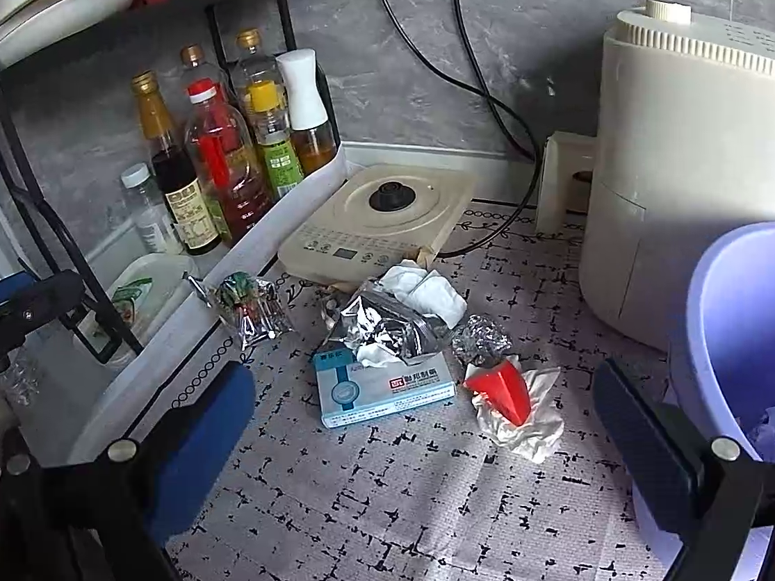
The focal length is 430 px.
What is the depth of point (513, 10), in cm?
41.7
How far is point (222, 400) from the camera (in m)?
0.094
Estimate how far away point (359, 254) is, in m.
0.440
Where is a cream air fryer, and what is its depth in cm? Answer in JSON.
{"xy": [724, 125], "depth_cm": 19.8}
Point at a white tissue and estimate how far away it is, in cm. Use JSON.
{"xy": [534, 438], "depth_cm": 26.7}
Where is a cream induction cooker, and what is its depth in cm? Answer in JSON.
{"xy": [392, 213], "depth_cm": 49.5}
